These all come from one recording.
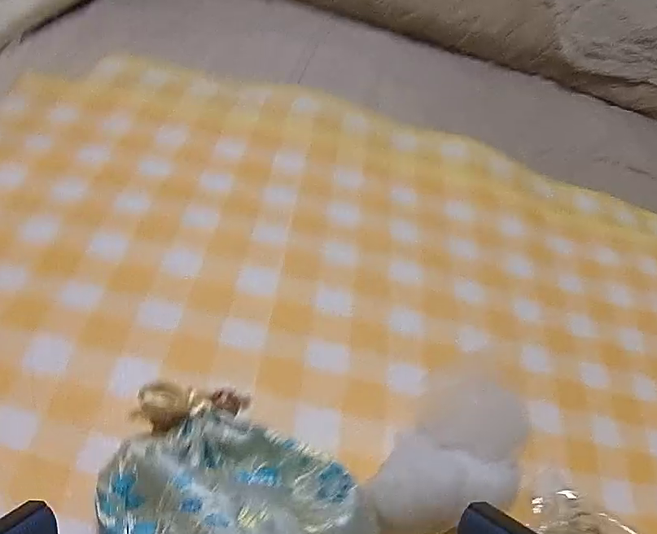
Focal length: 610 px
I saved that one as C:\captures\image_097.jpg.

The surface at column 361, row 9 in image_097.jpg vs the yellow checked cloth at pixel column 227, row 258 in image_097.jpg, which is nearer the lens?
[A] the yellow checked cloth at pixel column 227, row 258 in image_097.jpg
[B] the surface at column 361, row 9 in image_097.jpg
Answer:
[A]
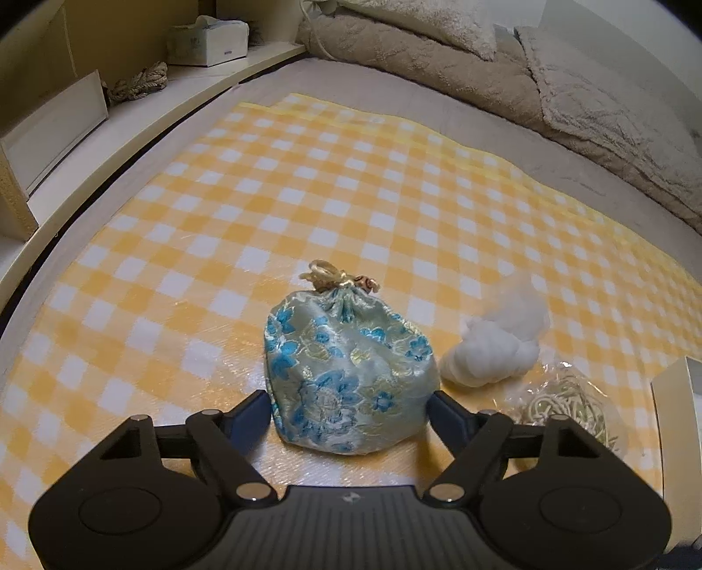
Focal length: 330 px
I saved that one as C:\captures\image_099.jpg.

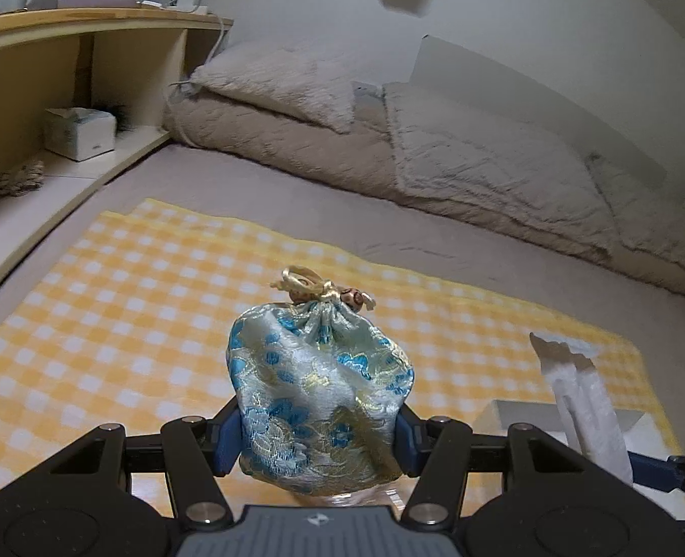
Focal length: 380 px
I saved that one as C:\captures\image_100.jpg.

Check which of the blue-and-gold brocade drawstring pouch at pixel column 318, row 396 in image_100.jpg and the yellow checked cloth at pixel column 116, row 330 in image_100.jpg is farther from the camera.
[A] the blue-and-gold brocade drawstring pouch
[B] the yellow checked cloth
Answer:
[B]
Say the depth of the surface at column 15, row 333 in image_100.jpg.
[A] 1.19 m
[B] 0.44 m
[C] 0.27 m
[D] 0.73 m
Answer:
[C]
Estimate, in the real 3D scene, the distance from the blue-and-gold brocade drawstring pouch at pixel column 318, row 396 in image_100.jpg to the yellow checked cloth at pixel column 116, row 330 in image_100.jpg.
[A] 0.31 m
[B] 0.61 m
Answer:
[A]
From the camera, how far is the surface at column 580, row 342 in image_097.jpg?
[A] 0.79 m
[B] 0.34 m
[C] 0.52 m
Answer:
[B]
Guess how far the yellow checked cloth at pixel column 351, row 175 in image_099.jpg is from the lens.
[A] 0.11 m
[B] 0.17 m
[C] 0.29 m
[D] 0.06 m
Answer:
[C]
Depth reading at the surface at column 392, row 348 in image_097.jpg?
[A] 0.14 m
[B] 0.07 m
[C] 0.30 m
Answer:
[C]
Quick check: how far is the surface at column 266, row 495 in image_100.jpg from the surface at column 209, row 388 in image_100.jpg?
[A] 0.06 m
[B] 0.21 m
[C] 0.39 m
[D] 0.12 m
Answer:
[D]
